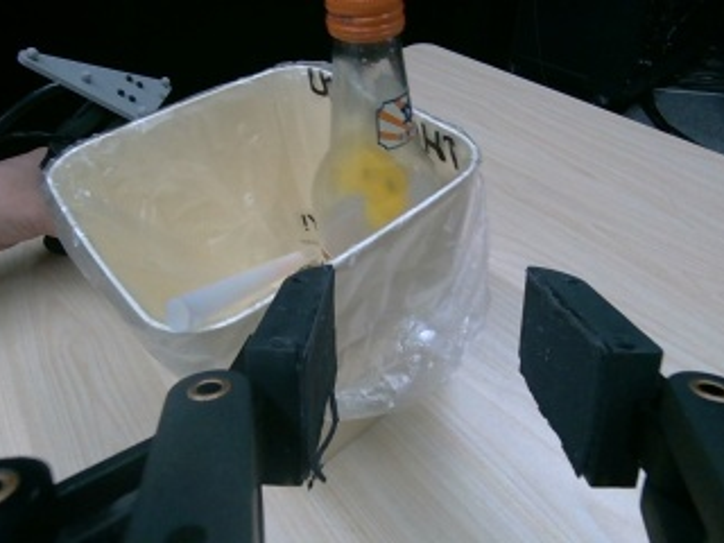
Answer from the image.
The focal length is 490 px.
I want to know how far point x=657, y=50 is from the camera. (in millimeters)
1676 mm
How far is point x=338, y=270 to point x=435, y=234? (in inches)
2.0 in
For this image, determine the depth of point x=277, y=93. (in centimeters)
29.8 cm
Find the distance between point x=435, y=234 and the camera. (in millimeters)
204 mm
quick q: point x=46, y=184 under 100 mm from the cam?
no
